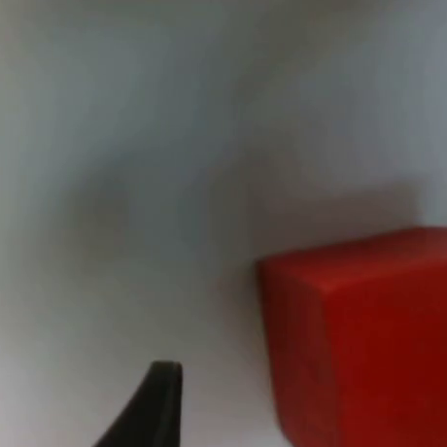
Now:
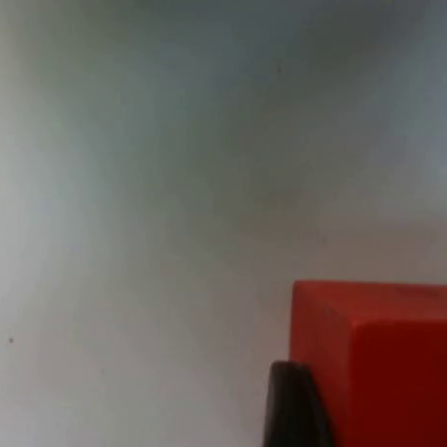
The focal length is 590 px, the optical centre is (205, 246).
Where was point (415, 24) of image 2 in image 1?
[418, 33]
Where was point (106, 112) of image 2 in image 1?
[156, 91]
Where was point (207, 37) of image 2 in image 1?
[243, 33]
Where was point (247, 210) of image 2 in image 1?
[267, 181]
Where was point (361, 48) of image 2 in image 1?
[371, 50]
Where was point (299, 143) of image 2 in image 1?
[315, 127]
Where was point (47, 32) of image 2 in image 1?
[111, 20]
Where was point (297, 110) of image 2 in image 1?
[315, 99]
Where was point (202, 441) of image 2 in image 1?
[218, 372]
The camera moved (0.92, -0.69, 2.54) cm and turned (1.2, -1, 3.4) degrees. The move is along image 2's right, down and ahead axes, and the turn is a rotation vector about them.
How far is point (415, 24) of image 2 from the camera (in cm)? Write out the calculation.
Same point in image 1: (418, 33)
Lens distortion: small
Corrected for the turn = (418, 33) rotated by (-1.2, 1, -3.4) degrees = (415, 33)
Disparity in y = 33 - 24 = 9 px, too small to triangulate
Estimated depth ≈ 14.1 cm
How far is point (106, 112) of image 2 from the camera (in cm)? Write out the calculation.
Same point in image 1: (156, 91)
Lens distortion: small
Corrected for the turn = (156, 91) rotated by (-1.2, 1, -3.4) degrees = (158, 107)
Disparity in x = 158 - 106 = 52 px
Pixels from centre = 158 - 205 = -47 px
Depth = (focal length * move right - pixels from centre * move ahead) / disparity = (590 * 0.92 - (-47) * 2.54) / 52 = (542.8 - (-119.38)) / 52 = 662.18 / 52 = 12.7 cm
